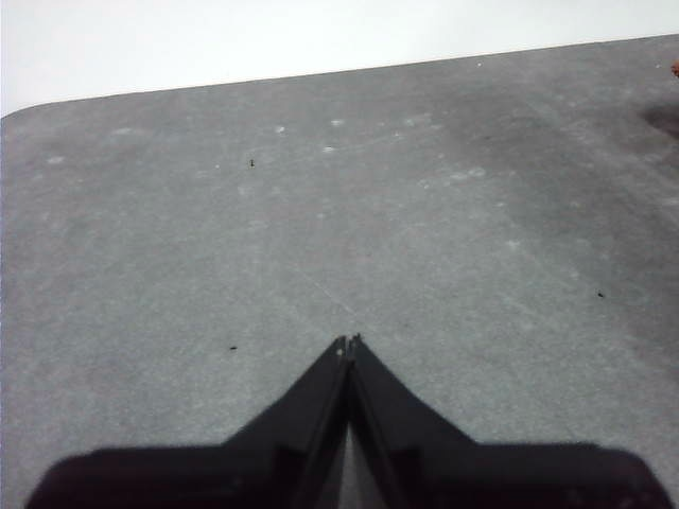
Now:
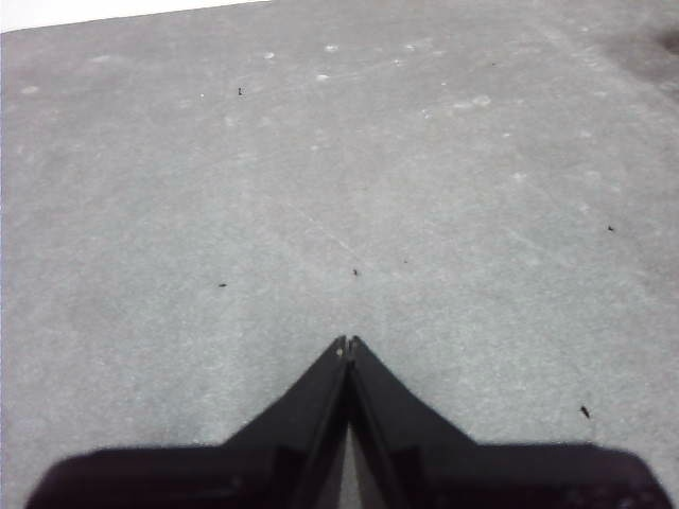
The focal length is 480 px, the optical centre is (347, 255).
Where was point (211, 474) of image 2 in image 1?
on the gripper
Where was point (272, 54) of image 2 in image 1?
[282, 128]
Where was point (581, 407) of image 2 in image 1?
hidden
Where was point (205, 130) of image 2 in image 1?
[219, 199]
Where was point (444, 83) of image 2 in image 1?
[441, 155]
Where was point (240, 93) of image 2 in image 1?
[252, 165]
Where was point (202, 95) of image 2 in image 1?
[216, 166]
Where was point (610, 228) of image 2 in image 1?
[600, 294]
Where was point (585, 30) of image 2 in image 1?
[573, 105]
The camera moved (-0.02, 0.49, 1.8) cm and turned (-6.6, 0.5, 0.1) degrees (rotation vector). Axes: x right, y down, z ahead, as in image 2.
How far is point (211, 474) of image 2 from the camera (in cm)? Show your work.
Match in image 1: it moves with the camera, so can't triangulate
Estimated depth ≈ 5.3 cm
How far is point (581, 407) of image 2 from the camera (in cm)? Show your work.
Match in image 1: hidden, so can't triangulate
Estimated depth ≈ 19.4 cm
